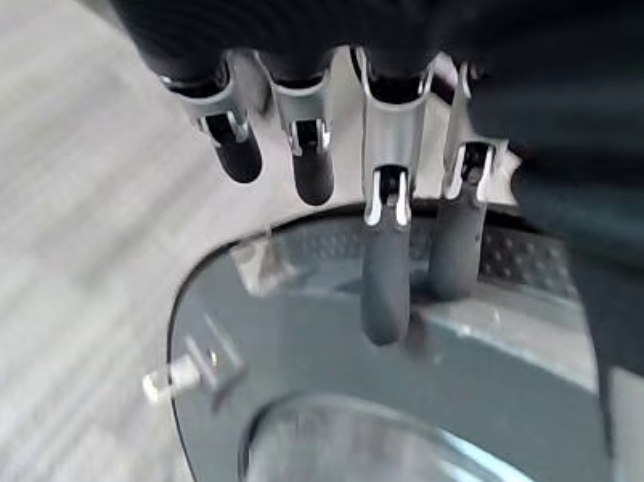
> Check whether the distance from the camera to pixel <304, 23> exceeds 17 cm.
no
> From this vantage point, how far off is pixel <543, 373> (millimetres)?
143 mm
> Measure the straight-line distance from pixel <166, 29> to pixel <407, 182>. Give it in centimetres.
8 cm
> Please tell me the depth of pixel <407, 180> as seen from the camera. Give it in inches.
6 in
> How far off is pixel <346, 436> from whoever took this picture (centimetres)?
21 cm
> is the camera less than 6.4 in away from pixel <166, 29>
yes
